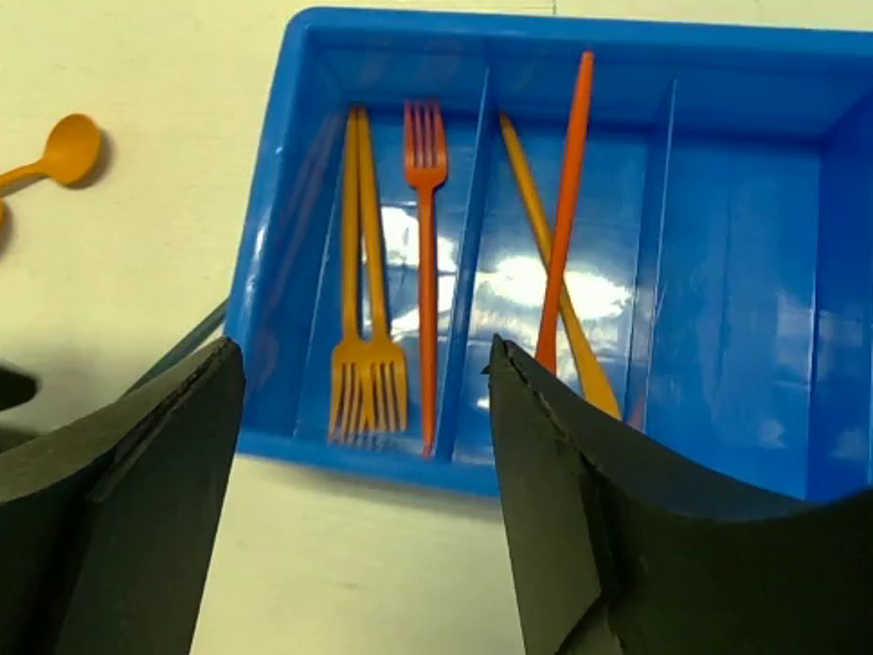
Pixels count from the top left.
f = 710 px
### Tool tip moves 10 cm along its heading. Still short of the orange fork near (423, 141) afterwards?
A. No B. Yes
B. Yes

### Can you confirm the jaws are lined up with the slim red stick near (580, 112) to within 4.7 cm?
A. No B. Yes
A. No

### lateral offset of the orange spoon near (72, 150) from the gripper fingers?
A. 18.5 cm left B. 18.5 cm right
A. 18.5 cm left

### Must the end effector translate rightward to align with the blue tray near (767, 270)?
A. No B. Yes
B. Yes

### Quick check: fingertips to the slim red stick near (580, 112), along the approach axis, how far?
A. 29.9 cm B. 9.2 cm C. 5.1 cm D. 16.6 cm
D. 16.6 cm

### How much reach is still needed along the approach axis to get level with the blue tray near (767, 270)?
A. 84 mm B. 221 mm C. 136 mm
C. 136 mm

